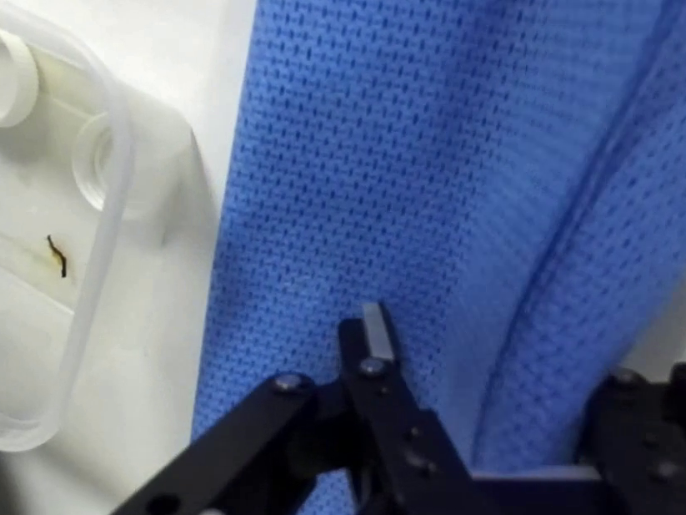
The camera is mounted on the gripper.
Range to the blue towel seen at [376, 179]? 163 millimetres
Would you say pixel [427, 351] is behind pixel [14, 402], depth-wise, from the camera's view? no
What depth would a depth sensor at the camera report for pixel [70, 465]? 250 millimetres
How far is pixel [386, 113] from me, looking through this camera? 157 millimetres
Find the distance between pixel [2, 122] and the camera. 203 millimetres
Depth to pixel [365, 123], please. 159 millimetres
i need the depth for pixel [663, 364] 167 millimetres
